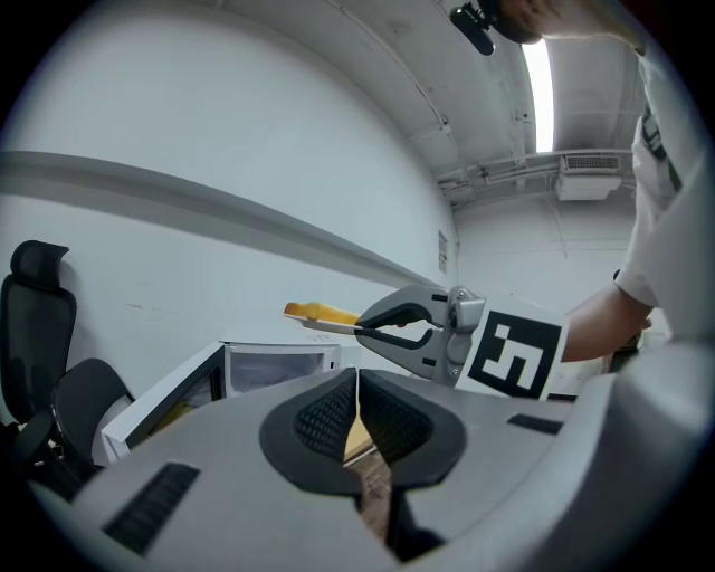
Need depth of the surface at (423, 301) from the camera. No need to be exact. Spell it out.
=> seventeen centimetres
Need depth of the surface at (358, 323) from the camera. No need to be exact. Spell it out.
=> twenty centimetres
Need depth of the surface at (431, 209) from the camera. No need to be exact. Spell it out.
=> two hundred seven centimetres
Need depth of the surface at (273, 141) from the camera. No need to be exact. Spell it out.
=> sixty-four centimetres
